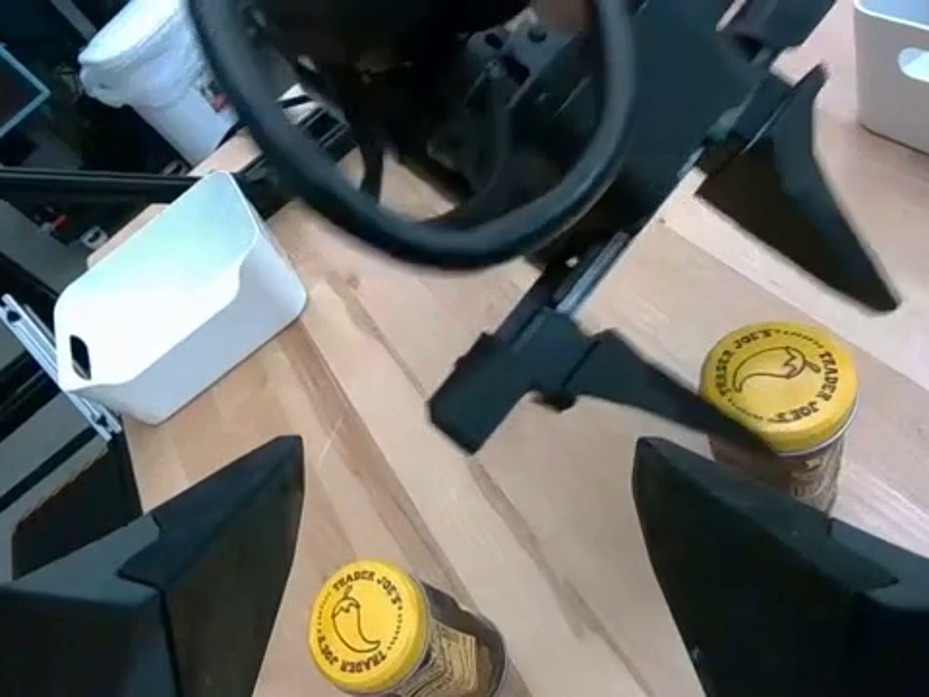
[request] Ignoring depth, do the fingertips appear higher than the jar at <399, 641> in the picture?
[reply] yes
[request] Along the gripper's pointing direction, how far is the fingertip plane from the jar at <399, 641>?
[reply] 8cm
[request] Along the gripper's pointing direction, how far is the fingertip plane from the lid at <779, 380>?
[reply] 10cm
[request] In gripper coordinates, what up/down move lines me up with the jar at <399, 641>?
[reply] down by 13cm
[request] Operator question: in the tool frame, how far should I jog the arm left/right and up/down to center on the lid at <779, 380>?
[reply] right by 12cm; down by 3cm
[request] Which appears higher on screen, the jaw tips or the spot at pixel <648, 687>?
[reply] the jaw tips
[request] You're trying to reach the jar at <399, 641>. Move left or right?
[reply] left
